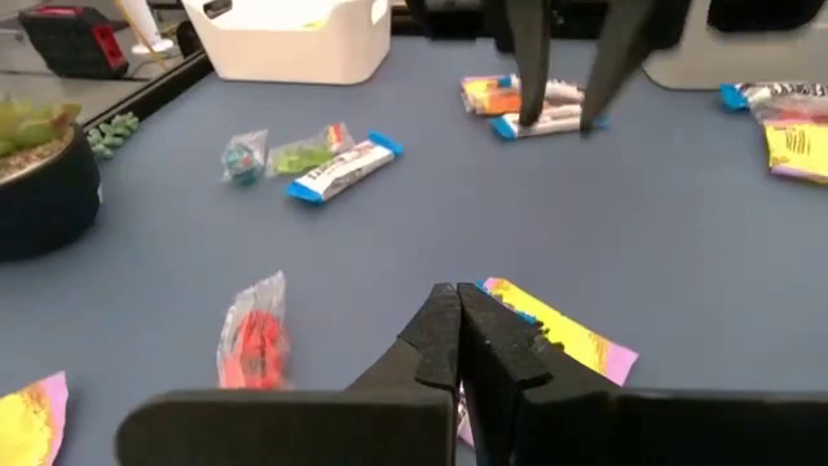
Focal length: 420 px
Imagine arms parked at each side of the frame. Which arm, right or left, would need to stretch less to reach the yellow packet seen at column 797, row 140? Right
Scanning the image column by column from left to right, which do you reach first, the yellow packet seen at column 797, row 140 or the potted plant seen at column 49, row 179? The potted plant
